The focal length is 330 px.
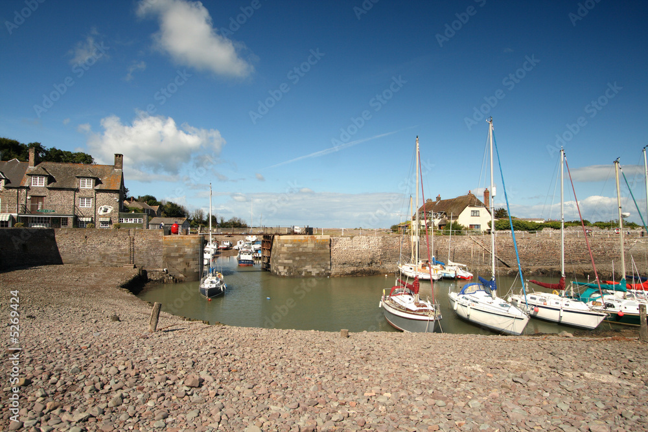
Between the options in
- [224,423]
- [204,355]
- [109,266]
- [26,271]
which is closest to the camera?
[224,423]

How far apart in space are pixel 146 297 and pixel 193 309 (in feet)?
17.8

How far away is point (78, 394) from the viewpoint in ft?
20.2

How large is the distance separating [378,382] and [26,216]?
3894 cm

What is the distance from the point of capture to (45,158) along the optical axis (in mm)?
57844

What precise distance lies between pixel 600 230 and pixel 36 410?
51.0m

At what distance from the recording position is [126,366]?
7.50m

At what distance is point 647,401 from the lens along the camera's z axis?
6.99 metres

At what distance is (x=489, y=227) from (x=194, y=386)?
1964 inches

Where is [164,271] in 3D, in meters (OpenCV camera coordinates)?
(-14.51, 5.06, 29.56)

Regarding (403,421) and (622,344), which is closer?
(403,421)

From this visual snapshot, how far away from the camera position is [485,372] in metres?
8.39

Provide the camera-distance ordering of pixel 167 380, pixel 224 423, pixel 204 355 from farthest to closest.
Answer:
pixel 204 355, pixel 167 380, pixel 224 423

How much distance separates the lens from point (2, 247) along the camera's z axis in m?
25.7

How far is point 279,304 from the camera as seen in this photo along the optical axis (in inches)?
873

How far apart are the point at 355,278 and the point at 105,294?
21.6 metres

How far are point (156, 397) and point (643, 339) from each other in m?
16.3

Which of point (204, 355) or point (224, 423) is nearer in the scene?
point (224, 423)

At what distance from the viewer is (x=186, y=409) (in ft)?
20.0

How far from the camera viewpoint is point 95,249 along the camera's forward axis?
29672 mm

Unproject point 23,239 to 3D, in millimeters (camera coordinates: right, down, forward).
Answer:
(-24969, 1993, 27062)

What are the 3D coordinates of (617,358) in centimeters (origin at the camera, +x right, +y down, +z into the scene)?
(889, 432, 987)

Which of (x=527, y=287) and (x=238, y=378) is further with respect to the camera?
(x=527, y=287)
